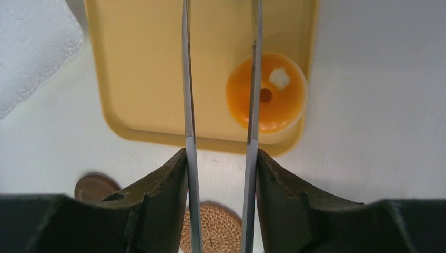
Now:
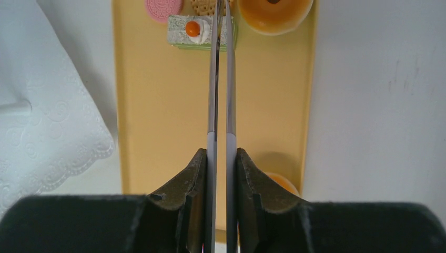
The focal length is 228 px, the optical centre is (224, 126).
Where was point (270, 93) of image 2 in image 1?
out of view
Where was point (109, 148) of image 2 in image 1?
[79, 41]
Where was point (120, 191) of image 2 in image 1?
[100, 100]
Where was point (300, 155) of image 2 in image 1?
[306, 35]
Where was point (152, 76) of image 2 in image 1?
out of view
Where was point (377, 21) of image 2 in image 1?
out of view
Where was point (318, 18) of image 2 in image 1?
out of view
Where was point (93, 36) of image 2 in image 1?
out of view
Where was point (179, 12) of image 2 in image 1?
out of view
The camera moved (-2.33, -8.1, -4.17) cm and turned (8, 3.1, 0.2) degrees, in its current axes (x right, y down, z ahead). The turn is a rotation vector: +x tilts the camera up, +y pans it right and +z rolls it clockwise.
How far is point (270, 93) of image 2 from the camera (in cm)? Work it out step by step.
In image 1: out of view, so can't triangulate
Estimated depth ≈ 24.2 cm
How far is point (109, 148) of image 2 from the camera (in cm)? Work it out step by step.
In image 1: (79, 41)
Lens distortion: small
Without the rotation = (79, 41) rotated by (-8, -3.1, -0.2) degrees = (67, 74)
Parallax in y = 74 − 148 = -74 px
Pixels from centre = 74 − 126 = -52 px
Depth = (focal length × move down − pixels from centre × move ahead) ÷ parallax = (228 × (-8.1) − (-52) × (-4.17)) ÷ (-74) = (-1846.8 − 216.84) ÷ (-74) = -2063.64 ÷ (-74) = 27.9 cm
